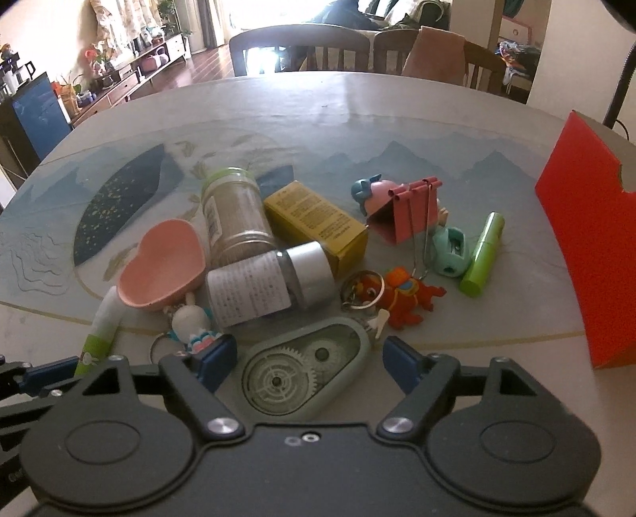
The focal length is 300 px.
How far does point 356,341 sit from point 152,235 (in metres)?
0.164

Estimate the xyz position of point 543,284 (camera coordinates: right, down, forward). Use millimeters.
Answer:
(187, 11, 186)

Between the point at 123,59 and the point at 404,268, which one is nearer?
the point at 404,268

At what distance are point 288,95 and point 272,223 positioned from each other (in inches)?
10.83

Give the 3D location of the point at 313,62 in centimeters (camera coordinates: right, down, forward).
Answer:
(0.3, -66.9, 78.3)

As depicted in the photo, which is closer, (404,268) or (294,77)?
(404,268)

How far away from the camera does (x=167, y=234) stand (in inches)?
7.89

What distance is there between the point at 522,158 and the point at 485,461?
38.3 cm

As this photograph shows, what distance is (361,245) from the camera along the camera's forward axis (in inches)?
7.44

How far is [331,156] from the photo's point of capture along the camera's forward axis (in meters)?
0.278

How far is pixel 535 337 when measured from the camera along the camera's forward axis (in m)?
0.163

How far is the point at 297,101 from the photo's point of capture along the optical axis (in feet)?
1.175

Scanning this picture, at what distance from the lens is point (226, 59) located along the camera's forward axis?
2932 mm

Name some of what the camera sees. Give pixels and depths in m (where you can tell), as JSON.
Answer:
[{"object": "green correction tape dispenser", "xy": [306, 370], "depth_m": 0.153}, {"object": "orange toy keychain", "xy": [402, 296], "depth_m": 0.174}, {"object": "pink heart-shaped bowl", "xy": [163, 267], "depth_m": 0.191}, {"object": "silver lid", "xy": [312, 273], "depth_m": 0.158}, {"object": "red box", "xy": [588, 239]}]

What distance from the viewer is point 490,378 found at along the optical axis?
72mm

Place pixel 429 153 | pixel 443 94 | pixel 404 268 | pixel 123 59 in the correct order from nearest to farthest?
pixel 404 268
pixel 429 153
pixel 443 94
pixel 123 59

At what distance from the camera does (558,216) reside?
0.209 m

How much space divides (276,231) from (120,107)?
1.742 ft
